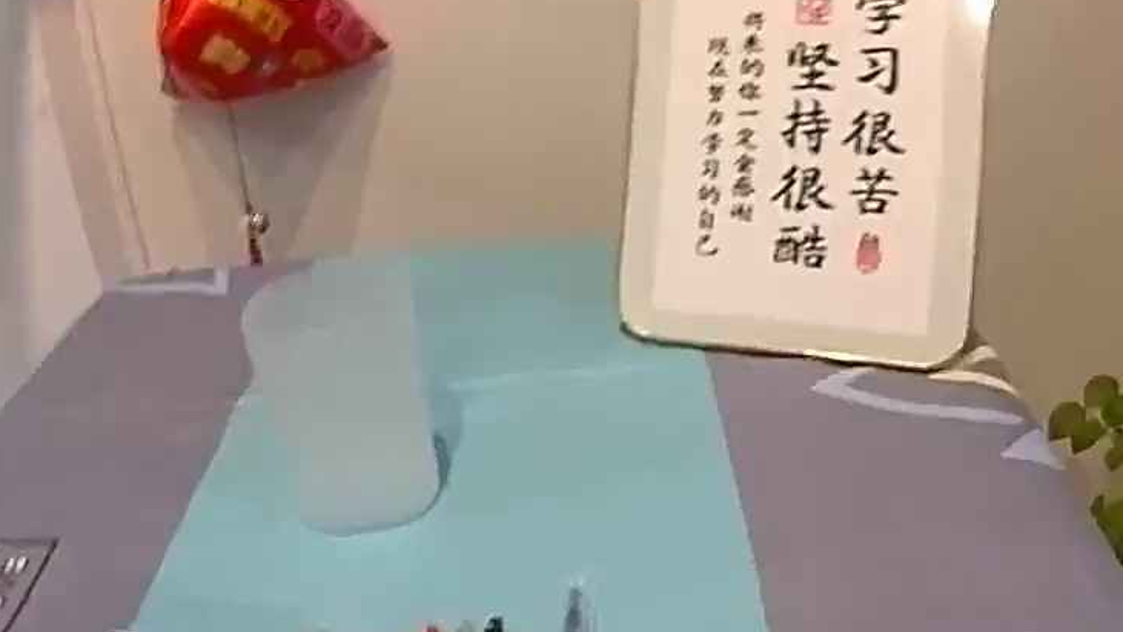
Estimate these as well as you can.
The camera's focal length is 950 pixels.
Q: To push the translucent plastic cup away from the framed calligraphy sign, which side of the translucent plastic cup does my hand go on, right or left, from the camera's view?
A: right
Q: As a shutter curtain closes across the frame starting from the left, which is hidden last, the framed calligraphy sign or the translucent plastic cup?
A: the framed calligraphy sign
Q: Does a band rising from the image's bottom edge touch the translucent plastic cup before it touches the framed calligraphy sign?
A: yes
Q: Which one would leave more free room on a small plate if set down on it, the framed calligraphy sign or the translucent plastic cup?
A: the translucent plastic cup
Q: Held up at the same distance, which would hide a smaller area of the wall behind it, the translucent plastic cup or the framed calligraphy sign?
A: the translucent plastic cup
